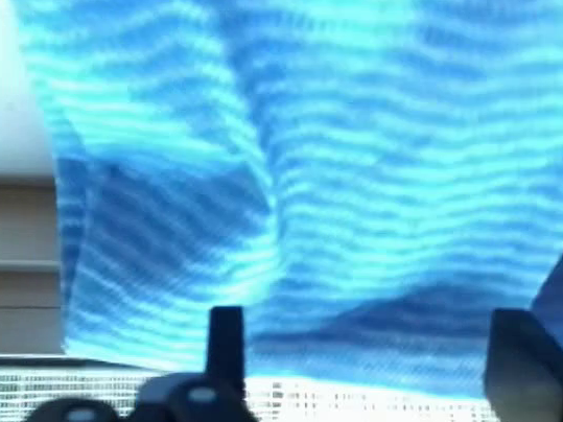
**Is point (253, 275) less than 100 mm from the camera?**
No.

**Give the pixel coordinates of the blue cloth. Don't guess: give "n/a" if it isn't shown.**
(366, 143)

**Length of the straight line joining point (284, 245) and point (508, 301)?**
About 63 mm, straight-line.

